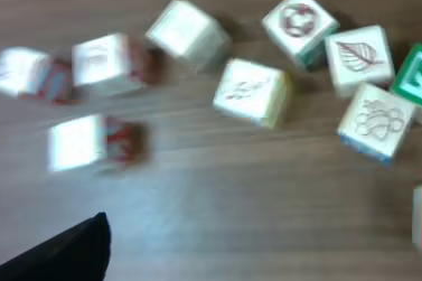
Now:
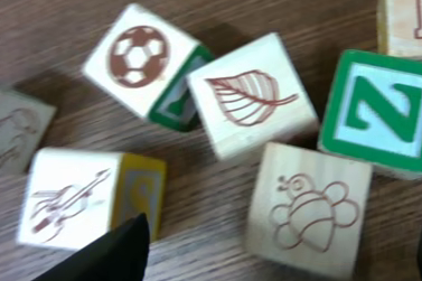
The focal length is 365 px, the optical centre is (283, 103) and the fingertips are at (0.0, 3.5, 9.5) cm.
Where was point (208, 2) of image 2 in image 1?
out of view
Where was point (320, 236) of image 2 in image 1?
[381, 133]
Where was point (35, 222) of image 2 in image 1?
[226, 94]
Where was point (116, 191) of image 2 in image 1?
[273, 90]
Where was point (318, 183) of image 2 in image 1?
[386, 107]
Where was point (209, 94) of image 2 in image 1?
[336, 50]
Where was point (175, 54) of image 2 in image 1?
[319, 23]
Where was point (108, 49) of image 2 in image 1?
[280, 12]
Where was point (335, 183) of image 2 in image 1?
[395, 109]
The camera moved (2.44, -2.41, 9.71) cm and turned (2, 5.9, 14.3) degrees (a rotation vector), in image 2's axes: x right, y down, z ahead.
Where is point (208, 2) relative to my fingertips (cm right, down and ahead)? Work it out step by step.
Match in image 1: out of view, so can't triangulate
Estimated depth ≈ 16.0 cm
Right of the camera = (x − centre x) × depth / focal length = (208 − 283) × 16.0 / 365 = -3.3 cm
Down from the camera = (y − centre y) × depth / focal length = (2 − 103) × 16.0 / 365 = -4.4 cm
From the fingertips = (right, down, depth) − fingertips = (-3.3, -4.4, 16.0) − (0.0, 3.5, 9.5) = (-3.3, -7.9, 6.5) cm
Between the fingers? no
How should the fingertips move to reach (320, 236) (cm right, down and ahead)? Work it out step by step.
Match in image 1: (381, 133)
Lens distortion: small
Corrected for the turn = (381, 133) rotated by (-2, -5.9, -14.3) degrees = (348, 125)
Parallax in y = 125 − 236 = -111 px
Pixels from centre = 125 − 103 = 22 px
Depth = (focal length × move down − pixels from centre × move ahead) / parallax = (365 × (-2.41) − 22 × 9.71) / (-111) = (-879.65 − 213.62) / (-111) = -1093.27 / (-111) = 9.8 cm
Right of the camera = (x − centre x) × depth / focal length = (320 − 283) × 9.8 / 365 = 1.0 cm
Down from the camera = (y − centre y) × depth / focal length = (236 − 103) × 9.8 / 365 = 3.6 cm
From the fingertips = (right, down, depth) − fingertips = (1.0, 3.6, 9.8) − (0.0, 3.5, 9.5) = (1.0, 0.1, 0.3) cm
Between the fingers? yes
